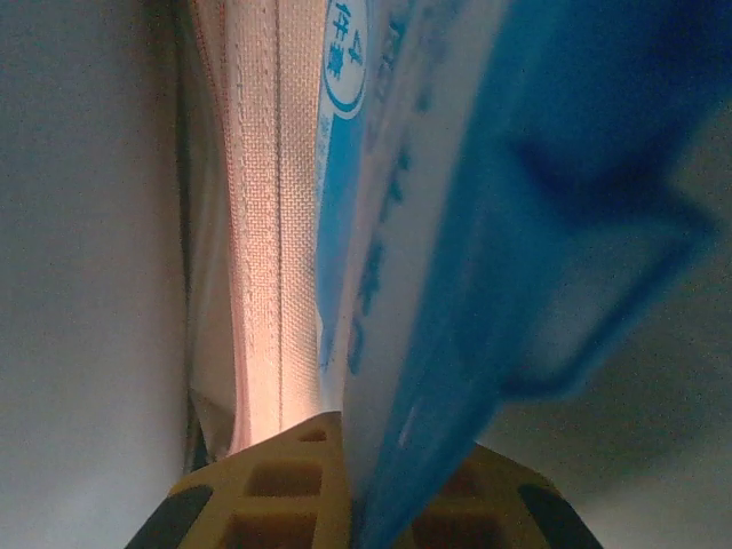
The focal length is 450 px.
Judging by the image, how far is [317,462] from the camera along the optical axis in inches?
2.81

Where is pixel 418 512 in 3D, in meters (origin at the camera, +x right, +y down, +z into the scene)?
(0.007, 0.032, 0.059)

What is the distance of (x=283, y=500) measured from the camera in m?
0.061

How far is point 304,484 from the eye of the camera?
72 mm

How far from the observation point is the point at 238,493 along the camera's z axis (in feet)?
0.204

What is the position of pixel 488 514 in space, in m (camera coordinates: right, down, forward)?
(0.016, 0.032, 0.058)

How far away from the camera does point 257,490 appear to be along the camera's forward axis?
0.069 m

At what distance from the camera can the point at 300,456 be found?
72 millimetres

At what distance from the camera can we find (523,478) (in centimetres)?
6.5

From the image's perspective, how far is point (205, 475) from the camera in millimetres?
67

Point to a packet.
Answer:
(458, 229)
